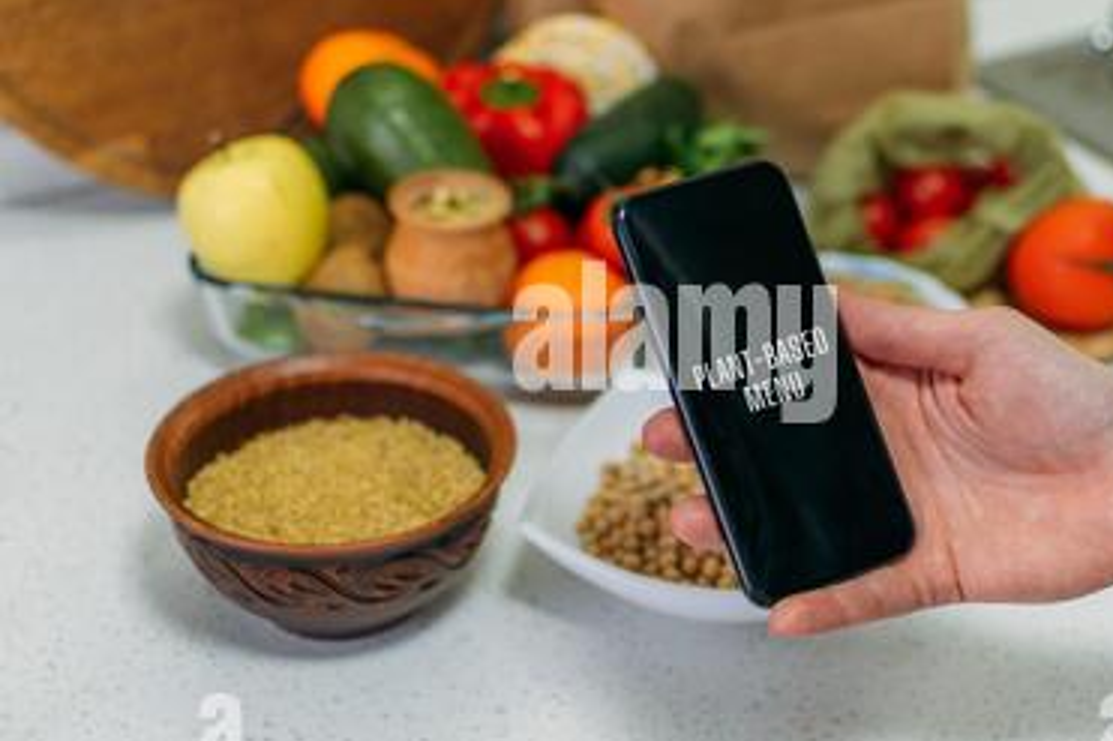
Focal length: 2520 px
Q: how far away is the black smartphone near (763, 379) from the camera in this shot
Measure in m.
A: 0.937 m.
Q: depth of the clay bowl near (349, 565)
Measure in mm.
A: It's about 945 mm away.
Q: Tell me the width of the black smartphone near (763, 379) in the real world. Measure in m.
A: Probably around 0.067 m.
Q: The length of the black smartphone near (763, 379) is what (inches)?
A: About 6.2 in.
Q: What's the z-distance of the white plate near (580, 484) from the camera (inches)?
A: The depth is 41.4 in.
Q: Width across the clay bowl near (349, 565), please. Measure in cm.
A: Looks like 13.5 cm.
